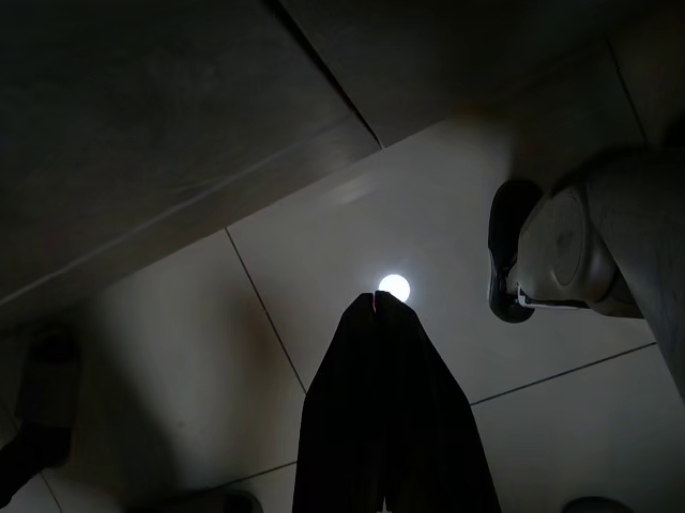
**Verify: the spot at x=423, y=332 has smaller depth from the camera than the spot at x=445, y=257.**
yep

**Which object lies further away from the lens, the spot at x=52, y=22 or the spot at x=534, y=374?**
Comparing how far the spot at x=52, y=22 and the spot at x=534, y=374 are from the camera, the farther is the spot at x=534, y=374.

**From this vantage point, how far off is the spot at x=429, y=193? A rough figure will do.**
Relative to the camera, the spot at x=429, y=193 sits at a depth of 603 mm.

**What's the z-distance of the spot at x=526, y=387 from the camera? A rough figure will do.**
By my estimate, the spot at x=526, y=387 is 626 mm from the camera.

**how far the spot at x=526, y=387 from the spot at x=52, y=22
A rough figure will do.**
The spot at x=526, y=387 and the spot at x=52, y=22 are 677 mm apart.

**Has the spot at x=366, y=204 got more than 1000 mm of space between it and the camera?**
nope

**Estimate, in the real 3D scene, the distance from the spot at x=445, y=257 to the spot at x=534, y=374. A rough figure will do.**
The spot at x=534, y=374 lies at a distance from the spot at x=445, y=257 of about 218 mm.

